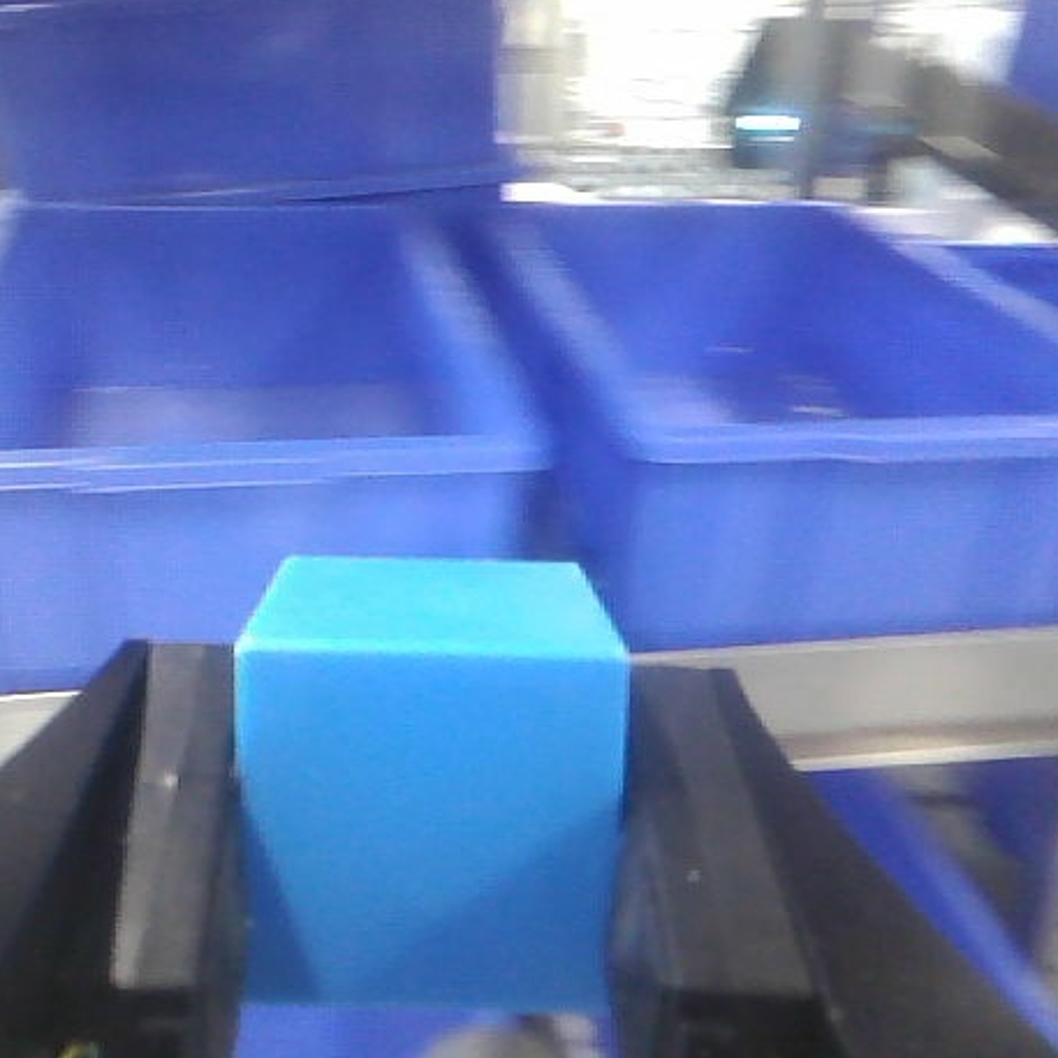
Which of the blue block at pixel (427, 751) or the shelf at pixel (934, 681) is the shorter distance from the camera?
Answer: the blue block
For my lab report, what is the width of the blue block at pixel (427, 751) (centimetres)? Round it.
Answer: 3 cm
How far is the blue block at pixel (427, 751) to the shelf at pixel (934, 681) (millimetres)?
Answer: 704 mm
